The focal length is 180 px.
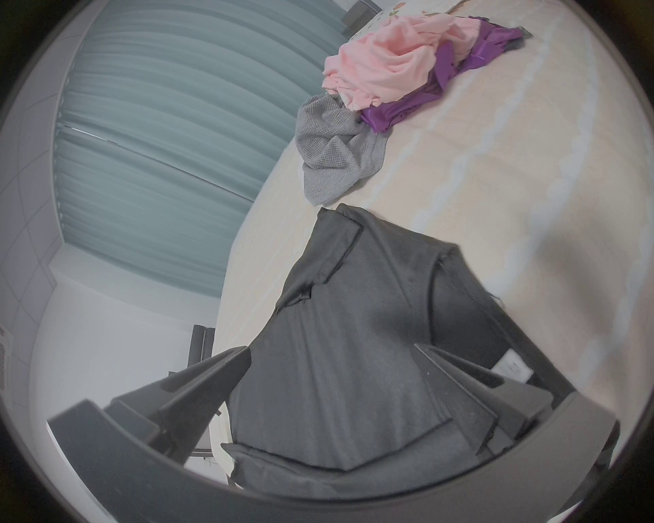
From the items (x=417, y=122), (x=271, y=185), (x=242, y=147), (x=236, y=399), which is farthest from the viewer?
(x=242, y=147)

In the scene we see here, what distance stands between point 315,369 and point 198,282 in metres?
2.441

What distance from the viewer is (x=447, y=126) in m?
0.135

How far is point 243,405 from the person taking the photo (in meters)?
0.295

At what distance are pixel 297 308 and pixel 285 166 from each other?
688mm

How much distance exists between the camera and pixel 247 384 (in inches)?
12.03

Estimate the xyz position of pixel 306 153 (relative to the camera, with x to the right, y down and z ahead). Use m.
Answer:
(-0.030, -0.158, 0.233)

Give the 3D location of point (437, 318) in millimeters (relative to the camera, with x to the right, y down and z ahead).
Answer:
(74, 38, 103)

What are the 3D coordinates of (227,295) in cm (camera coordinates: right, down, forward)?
(-49.5, 16.9, 80.9)

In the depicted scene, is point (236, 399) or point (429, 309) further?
point (236, 399)

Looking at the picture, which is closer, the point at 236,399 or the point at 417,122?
the point at 417,122

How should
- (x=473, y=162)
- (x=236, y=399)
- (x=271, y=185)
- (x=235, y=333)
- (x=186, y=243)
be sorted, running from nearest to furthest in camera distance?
(x=473, y=162) < (x=236, y=399) < (x=235, y=333) < (x=271, y=185) < (x=186, y=243)

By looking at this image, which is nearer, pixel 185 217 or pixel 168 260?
pixel 185 217

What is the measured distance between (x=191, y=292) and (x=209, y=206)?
1.444 meters

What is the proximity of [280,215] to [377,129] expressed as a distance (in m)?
0.349

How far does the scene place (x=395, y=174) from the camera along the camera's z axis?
178 mm

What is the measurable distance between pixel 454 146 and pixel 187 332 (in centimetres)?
271.1

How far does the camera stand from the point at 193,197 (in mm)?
1218

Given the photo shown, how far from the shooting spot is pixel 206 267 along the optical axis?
1.823 meters

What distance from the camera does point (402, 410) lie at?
96 millimetres

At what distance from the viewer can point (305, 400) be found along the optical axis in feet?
0.557

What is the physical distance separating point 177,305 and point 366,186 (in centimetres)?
263.3

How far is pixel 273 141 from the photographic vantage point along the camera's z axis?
1065mm
